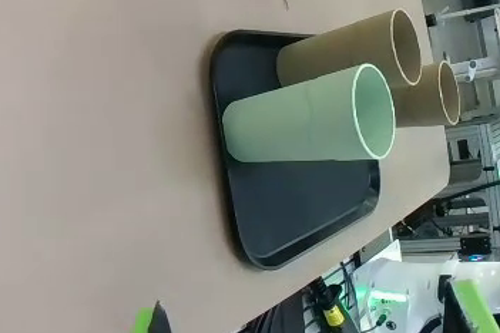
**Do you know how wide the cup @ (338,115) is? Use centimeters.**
7.2 cm

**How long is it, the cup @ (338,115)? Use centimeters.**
17.0 cm

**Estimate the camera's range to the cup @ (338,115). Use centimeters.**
43.3 cm

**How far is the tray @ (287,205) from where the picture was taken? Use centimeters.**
59.9 cm

